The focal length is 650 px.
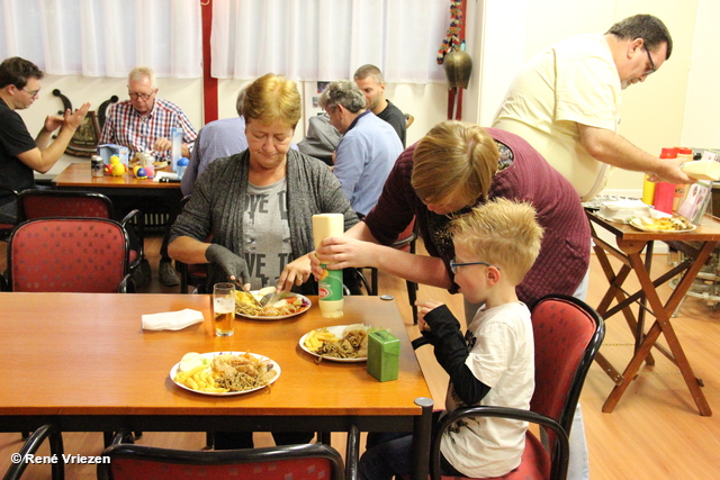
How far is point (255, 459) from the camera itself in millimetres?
1059

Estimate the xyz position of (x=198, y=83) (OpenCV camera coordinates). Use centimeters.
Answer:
(-149, -145, 603)

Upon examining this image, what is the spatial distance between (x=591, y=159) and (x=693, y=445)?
4.21 ft

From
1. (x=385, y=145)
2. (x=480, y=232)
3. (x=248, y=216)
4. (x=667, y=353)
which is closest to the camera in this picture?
(x=480, y=232)

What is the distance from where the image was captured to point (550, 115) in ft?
9.00

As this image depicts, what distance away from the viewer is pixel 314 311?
6.46 ft

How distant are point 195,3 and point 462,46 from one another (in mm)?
2460

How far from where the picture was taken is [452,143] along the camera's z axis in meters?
1.54

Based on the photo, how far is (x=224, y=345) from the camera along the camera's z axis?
5.58 feet

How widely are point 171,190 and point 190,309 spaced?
7.77 feet

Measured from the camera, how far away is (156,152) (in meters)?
4.85

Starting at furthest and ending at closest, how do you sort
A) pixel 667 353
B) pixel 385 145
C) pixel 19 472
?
pixel 385 145, pixel 667 353, pixel 19 472

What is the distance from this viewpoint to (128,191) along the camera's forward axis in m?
4.07

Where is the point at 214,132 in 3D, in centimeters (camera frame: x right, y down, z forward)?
(-81, -60, 362)

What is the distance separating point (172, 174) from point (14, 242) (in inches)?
71.9

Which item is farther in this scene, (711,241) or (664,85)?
(664,85)

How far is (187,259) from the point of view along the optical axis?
2229 millimetres

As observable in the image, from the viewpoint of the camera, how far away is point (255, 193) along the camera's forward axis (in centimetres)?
225

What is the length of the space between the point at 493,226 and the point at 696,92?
459 cm

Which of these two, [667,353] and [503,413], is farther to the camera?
[667,353]

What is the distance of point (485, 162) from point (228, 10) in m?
4.92

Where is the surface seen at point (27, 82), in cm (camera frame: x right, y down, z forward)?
(-214, -101, 420)
